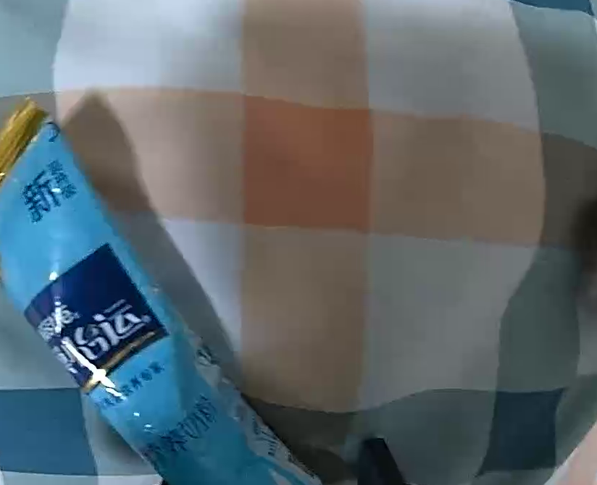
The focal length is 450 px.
range to the checked cloth seen at (348, 189): 0.098 metres
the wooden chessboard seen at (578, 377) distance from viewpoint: Not in the image
range to the long light-blue snack packet seen at (124, 340): 0.078 metres
